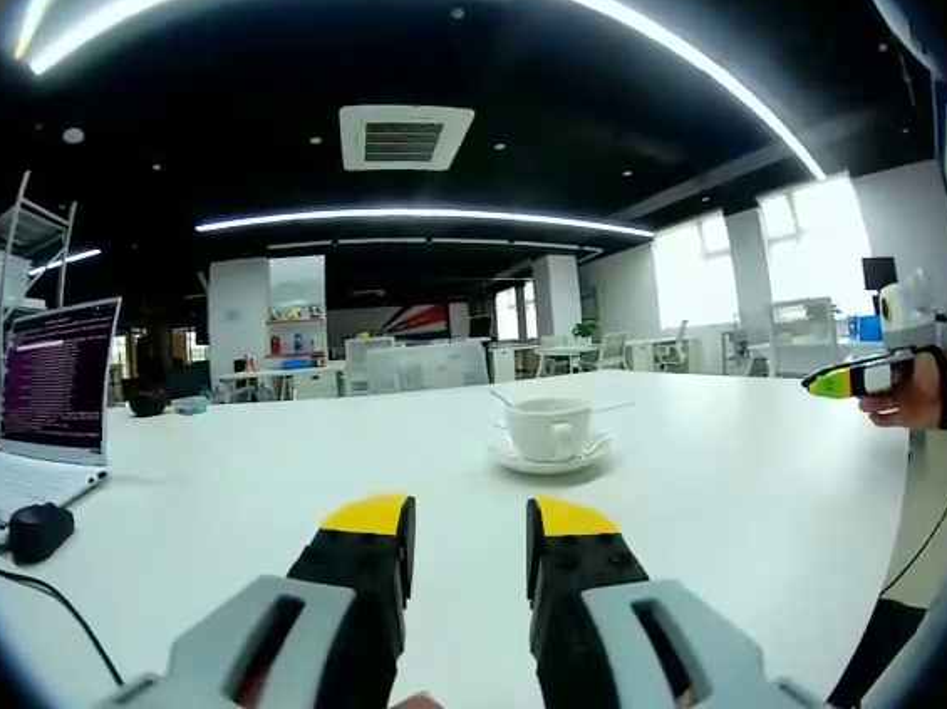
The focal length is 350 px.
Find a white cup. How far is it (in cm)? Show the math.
Location: (547, 428)
Opposite edges: (508, 429), (589, 429)
Apparent size = 589 - 508 = 81 px
Real size ≈ 8.9 cm
Depth = focal length × real size / apparent size = 350 × 8.9 / 81 = 38.5 cm
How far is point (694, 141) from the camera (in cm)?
243.4
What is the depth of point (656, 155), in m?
2.802
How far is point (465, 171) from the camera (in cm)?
322.6
